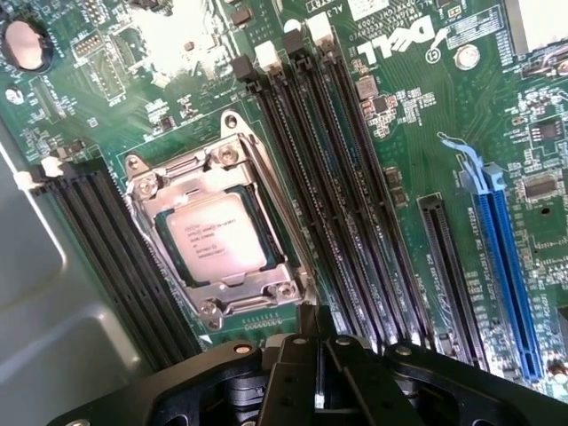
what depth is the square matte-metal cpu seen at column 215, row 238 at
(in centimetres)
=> 16.3
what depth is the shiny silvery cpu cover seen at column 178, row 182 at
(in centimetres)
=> 15.9
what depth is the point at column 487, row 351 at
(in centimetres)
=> 16.0
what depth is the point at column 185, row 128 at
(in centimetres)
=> 15.7
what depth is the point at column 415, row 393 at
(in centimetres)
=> 9.4
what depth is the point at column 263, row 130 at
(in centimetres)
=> 14.8
